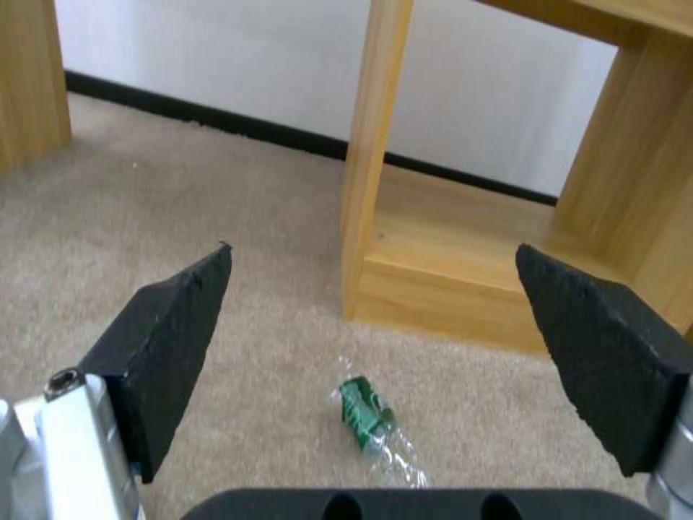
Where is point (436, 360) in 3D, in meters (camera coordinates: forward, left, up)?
(0.565, -0.142, -0.123)

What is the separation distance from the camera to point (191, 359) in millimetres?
97

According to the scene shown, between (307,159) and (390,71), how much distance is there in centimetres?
62.0

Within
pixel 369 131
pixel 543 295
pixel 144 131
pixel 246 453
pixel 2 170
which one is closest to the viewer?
pixel 543 295

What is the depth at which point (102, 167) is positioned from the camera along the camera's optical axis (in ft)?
2.511

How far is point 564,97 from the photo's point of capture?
108.3 centimetres

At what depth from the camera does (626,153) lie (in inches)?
29.32

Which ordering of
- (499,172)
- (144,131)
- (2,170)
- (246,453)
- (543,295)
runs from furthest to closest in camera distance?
1. (499,172)
2. (144,131)
3. (2,170)
4. (246,453)
5. (543,295)

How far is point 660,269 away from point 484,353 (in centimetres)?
34.9

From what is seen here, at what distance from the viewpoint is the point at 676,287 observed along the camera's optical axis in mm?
609

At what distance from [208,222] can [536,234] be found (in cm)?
71.7

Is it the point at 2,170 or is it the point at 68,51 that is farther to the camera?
the point at 68,51

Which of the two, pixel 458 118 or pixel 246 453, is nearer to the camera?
pixel 246 453

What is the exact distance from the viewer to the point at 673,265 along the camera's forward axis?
0.615 m

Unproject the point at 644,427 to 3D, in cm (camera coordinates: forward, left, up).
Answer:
(7.8, -6.7, -2.9)

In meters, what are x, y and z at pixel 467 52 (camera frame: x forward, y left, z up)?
(1.024, -0.349, 0.456)

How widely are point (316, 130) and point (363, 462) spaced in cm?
84.9

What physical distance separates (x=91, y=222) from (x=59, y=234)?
0.051 m

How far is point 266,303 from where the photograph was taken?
572 millimetres

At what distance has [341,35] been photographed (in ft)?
3.298

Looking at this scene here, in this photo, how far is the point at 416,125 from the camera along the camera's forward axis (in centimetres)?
109.6

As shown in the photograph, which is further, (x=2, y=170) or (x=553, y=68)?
(x=553, y=68)

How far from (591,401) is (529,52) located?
115.6 centimetres
